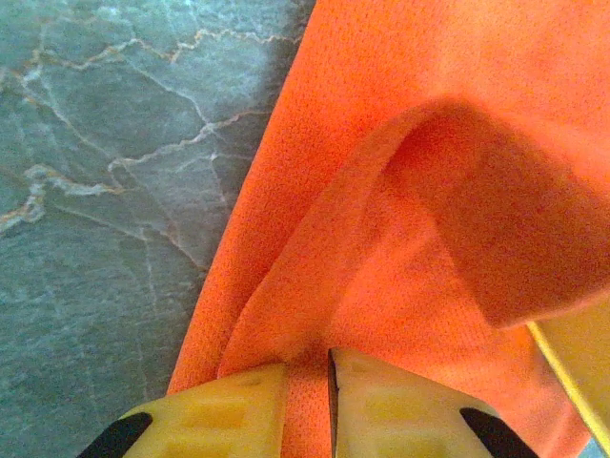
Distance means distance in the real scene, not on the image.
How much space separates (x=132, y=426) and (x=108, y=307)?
23 millimetres

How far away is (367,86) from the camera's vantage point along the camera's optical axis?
0.079 metres

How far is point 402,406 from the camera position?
0.068 metres

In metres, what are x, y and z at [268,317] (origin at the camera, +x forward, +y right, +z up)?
(0.079, -0.007, -0.018)

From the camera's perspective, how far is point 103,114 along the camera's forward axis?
6.3 cm

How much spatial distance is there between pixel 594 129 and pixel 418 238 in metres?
0.072

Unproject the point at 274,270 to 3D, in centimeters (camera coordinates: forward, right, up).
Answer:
(7.8, -0.5, -0.8)

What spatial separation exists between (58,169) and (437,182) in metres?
0.079

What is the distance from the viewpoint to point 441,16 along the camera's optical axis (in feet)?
0.268

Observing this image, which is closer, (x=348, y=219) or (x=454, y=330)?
(x=348, y=219)

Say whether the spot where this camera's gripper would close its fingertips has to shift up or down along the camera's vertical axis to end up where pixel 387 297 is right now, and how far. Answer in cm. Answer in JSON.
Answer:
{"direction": "up", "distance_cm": 1.7}

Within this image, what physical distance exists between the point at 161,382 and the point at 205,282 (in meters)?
0.025

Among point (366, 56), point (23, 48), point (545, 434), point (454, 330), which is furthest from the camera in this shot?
point (545, 434)

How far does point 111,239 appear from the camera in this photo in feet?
0.229

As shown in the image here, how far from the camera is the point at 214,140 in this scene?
7.3 cm

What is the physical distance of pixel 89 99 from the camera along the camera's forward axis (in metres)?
0.061

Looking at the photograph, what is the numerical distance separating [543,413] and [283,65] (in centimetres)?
15.6

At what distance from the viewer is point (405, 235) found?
0.094 metres

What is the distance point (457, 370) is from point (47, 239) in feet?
0.372

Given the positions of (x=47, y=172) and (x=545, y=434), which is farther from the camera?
(x=545, y=434)

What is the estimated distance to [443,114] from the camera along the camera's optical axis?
0.278 ft

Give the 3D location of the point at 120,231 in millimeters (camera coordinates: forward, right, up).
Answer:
(70, -34, 0)

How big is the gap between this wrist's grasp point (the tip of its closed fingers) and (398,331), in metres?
0.028

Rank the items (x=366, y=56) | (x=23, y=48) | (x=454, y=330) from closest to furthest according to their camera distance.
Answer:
1. (x=23, y=48)
2. (x=366, y=56)
3. (x=454, y=330)

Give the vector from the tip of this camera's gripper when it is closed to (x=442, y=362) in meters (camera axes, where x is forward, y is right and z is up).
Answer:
(0.018, 0.041, -0.005)

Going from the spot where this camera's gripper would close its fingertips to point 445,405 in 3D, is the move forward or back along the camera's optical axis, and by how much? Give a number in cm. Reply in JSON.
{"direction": "back", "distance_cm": 2.9}
